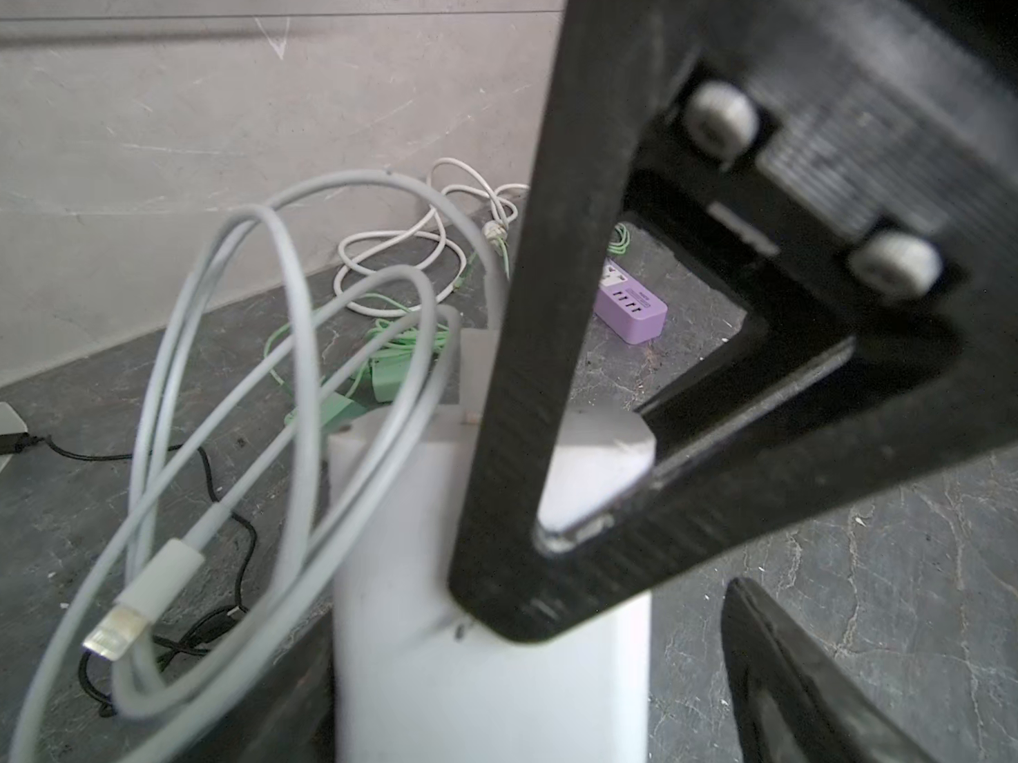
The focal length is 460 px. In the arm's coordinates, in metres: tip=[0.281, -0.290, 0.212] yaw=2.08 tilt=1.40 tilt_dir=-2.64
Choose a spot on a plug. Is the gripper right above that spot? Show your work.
Plug: pixel (487, 690)
Going straight down, the gripper lands at: (550, 618)
Error right in the picture ≈ -0.011 m
Error up in the picture ≈ -0.019 m
Picture right, in the arm's axes = (cos(yaw), sin(yaw)) = (cos(2.08), sin(2.08)) = (-0.487, 0.873)
Picture up, in the arm's axes = (-sin(yaw), cos(yaw)) = (-0.873, -0.487)
Move = error right × picture right + error up × picture up = -0.011 × (-0.487, 0.873) + (-0.019) × (-0.873, -0.487) = (0.022, 0.000) m
Goal = tip + move = (0.281, -0.290) + (0.022, 0.000) = (0.303, -0.290) m
Length of the move = √(0.022² + 0.000²) = 0.022 m
Lined up (within 0.02 m)? 0.022 ≥ 0.02, so no
